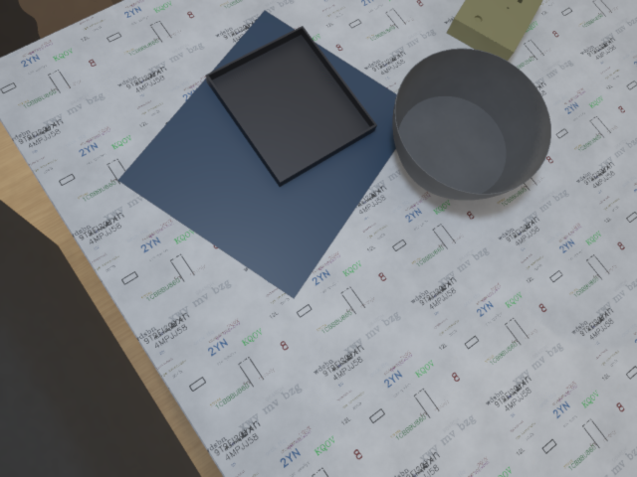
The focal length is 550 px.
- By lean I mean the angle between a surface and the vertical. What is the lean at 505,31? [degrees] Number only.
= 90
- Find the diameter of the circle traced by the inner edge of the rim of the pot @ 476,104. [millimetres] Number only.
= 235
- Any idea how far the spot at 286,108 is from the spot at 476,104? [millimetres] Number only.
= 318
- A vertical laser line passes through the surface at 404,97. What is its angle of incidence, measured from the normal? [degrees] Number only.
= 73
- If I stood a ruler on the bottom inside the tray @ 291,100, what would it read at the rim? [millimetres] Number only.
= 18
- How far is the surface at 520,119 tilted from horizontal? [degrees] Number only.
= 72
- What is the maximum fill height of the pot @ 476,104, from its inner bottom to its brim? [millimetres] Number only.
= 92
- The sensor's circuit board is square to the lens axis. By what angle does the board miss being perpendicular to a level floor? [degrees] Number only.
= 72
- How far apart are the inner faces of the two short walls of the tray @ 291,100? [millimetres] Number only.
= 205
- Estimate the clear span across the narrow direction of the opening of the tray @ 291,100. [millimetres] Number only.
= 177
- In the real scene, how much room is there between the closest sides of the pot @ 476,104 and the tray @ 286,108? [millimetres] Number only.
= 27
